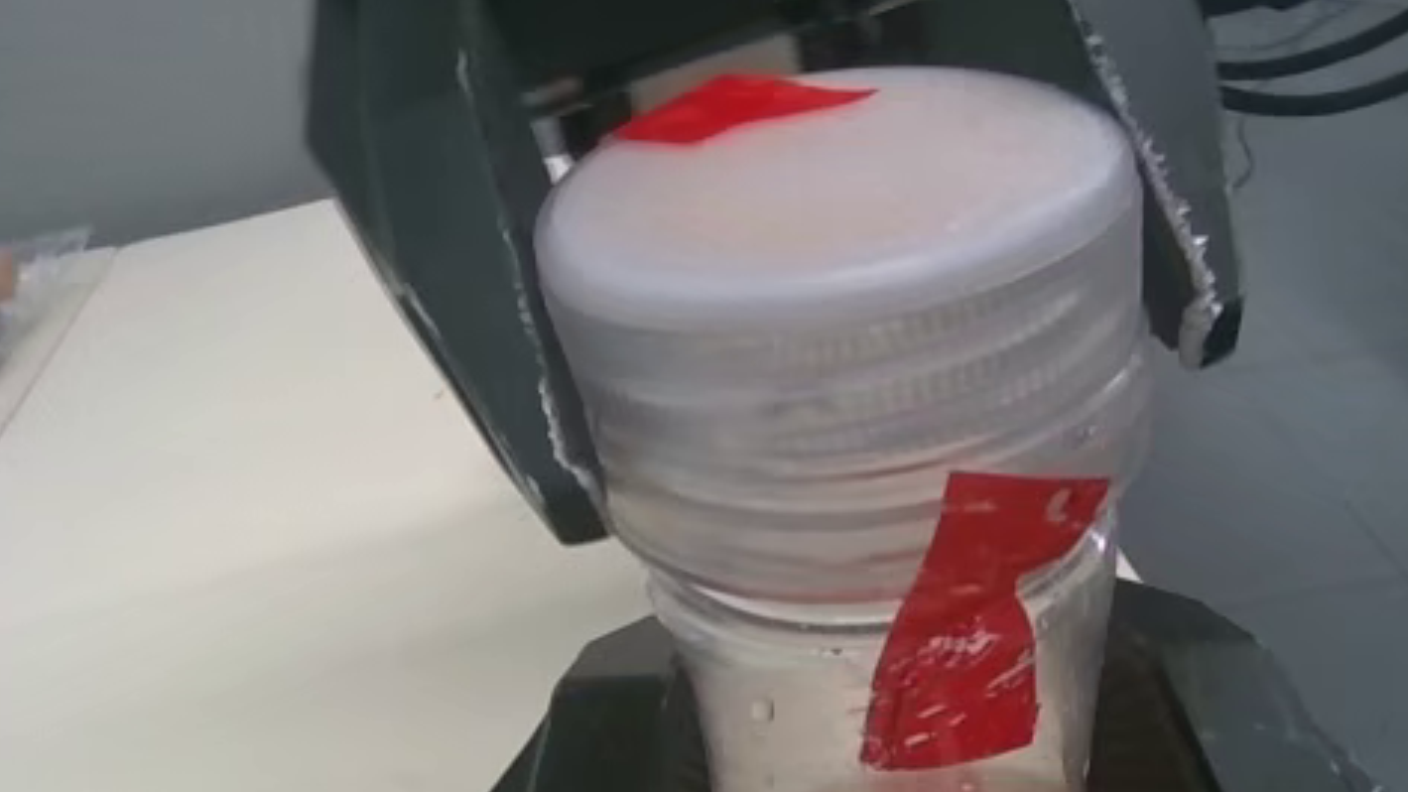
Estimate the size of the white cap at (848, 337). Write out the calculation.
Physical size ≈ 3.2 cm
Edge pixels: (592, 412), (1138, 254)
Apparent size = √((1138 − 592)² + (412 − 254)²) = 568 px
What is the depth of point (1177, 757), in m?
0.067
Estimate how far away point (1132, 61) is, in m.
0.074
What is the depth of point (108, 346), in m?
0.538
